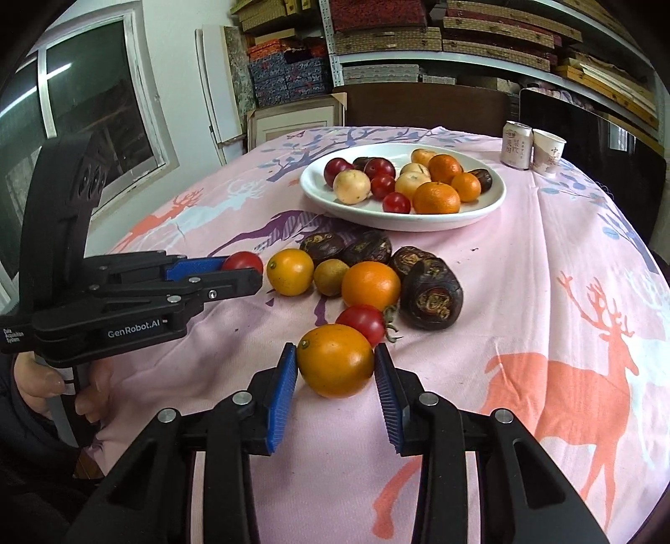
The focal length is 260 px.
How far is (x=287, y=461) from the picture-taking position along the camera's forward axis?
0.356 feet

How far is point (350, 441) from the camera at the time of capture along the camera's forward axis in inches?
4.52

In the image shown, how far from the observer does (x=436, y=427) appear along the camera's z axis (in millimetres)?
60

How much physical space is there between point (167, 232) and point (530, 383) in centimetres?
45.3

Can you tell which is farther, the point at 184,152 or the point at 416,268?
the point at 184,152

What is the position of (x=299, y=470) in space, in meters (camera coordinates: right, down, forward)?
(-0.019, 0.093, 0.105)

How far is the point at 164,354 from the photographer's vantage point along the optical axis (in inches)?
6.75

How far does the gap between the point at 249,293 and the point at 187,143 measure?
4.732 ft

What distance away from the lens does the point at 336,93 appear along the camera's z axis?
1057 mm

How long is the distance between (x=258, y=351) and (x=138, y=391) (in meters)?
0.108

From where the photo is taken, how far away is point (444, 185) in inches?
8.38

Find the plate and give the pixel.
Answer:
(318,188)

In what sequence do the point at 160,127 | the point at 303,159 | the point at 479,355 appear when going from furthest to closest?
the point at 160,127
the point at 303,159
the point at 479,355

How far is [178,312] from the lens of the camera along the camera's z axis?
0.330 ft

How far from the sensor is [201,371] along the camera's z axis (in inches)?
6.21

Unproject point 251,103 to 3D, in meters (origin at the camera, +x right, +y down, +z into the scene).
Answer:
(-0.561, -1.199, 1.329)

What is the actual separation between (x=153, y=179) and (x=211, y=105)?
0.554 m

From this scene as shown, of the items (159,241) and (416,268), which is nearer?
(416,268)

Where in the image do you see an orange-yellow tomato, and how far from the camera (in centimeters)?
[336,360], 10.5 centimeters
